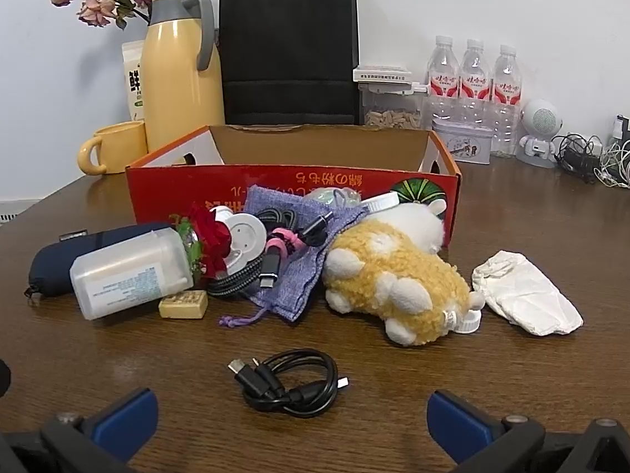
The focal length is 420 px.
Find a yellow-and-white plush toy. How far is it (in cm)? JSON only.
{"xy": [384, 268], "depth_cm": 25.0}
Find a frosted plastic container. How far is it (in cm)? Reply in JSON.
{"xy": [146, 268], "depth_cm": 27.0}
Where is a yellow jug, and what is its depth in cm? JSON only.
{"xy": [180, 57], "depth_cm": 55.7}
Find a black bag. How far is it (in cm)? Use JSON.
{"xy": [288, 37], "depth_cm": 63.3}
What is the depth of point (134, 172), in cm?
38.8
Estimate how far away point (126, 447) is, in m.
0.109
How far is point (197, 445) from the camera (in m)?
0.197
